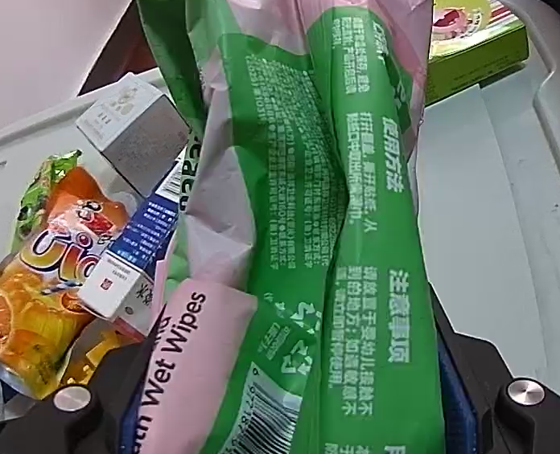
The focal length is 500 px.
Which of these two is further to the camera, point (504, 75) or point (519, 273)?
point (504, 75)

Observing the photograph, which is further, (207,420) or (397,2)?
(397,2)

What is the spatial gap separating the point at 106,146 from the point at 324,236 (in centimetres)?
25.0

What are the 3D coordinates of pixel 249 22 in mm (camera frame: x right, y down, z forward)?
(-8, -50, 113)

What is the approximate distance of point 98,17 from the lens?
1.272 meters

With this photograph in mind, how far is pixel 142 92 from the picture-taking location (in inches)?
12.87

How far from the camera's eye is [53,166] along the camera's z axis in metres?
0.380

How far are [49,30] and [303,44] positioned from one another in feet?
3.979

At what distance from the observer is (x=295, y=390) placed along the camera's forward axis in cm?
8.7

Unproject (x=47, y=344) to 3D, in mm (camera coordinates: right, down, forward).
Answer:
(-123, 64, 237)

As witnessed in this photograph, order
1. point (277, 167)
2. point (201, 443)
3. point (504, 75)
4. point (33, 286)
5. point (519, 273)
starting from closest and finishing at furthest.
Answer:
point (201, 443) < point (277, 167) < point (519, 273) < point (33, 286) < point (504, 75)

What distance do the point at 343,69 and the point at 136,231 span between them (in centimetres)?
18.8

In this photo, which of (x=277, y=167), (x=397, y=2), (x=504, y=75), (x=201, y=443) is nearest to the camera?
(x=201, y=443)

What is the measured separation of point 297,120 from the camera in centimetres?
10.6

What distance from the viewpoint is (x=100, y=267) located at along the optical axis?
0.256 metres

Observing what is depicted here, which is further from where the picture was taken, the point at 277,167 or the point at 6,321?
the point at 6,321

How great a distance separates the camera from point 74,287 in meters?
0.257

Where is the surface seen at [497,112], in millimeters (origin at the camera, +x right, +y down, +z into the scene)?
(135, -70, 279)

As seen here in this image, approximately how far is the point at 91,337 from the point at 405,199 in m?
0.216

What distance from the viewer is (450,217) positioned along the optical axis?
252 mm

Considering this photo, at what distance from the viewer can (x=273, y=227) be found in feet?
0.327

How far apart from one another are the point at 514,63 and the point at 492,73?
0.022 metres

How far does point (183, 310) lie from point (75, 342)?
0.189 m
